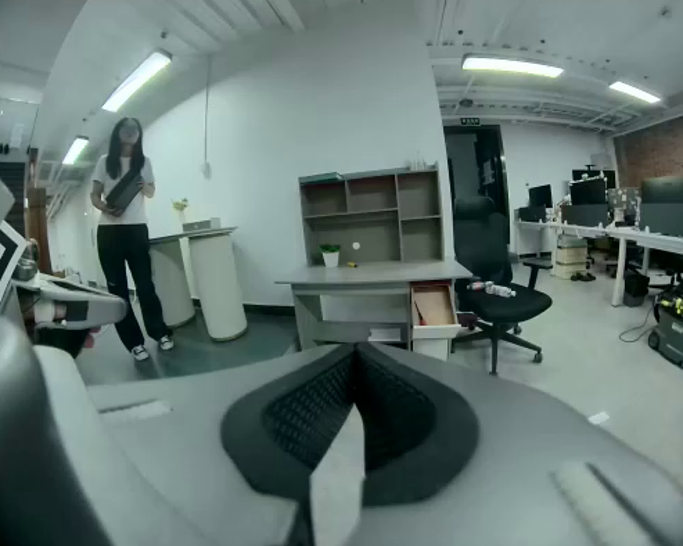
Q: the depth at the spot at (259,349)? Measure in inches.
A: 51.3 in
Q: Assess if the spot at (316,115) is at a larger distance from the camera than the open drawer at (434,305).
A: yes
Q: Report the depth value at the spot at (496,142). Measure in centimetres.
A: 273.7 cm
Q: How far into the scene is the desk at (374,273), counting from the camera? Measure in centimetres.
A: 112.2 cm
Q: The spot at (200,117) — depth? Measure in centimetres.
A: 149.9 cm
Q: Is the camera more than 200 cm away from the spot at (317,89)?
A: no
